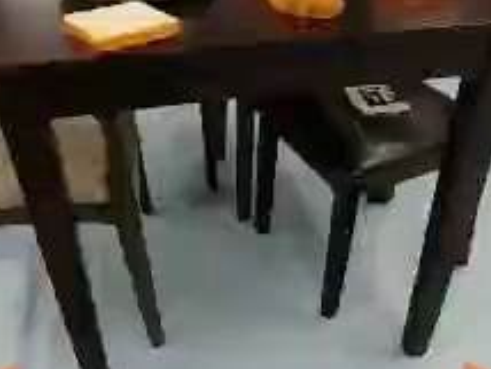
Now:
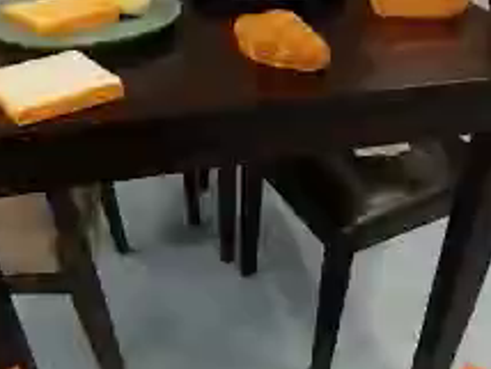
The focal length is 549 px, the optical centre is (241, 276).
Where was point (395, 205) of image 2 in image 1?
[395, 155]
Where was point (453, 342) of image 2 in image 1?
[442, 283]
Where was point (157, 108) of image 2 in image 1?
[207, 42]
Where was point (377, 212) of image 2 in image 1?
[380, 160]
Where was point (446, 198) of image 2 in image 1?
[437, 152]
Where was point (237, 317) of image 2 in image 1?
[253, 267]
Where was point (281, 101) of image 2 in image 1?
[305, 39]
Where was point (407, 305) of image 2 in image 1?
[407, 259]
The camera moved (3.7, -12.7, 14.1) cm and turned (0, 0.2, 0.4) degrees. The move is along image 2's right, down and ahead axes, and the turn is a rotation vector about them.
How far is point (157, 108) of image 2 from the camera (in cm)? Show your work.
Same point in image 1: (207, 42)
Lens distortion: small
Without the rotation = (207, 42) rotated by (0, -0.2, -0.4) degrees = (203, 42)
Disparity in y = 42 - 108 = -66 px
Pixels from centre = 42 - 276 = -234 px
Depth = (focal length * move down - pixels from centre * move ahead) / disparity = (549 * (-12.7) - (-234) * 14.1) / (-66) = (-6972.3 - (-3299.4)) / (-66) = -3672.9 / (-66) = 55.6 cm
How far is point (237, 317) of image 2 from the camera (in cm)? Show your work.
Same point in image 1: (253, 267)
Lens distortion: small
Without the rotation = (253, 267) rotated by (0, -0.2, -0.4) degrees = (251, 267)
Disparity in y = 267 - 317 = -50 px
Pixels from centre = 267 - 276 = -9 px
Depth = (focal length * move down - pixels from centre * move ahead) / disparity = (549 * (-12.7) - (-9) * 14.1) / (-50) = (-6972.3 - (-126.9)) / (-50) = -6845.4 / (-50) = 136.9 cm
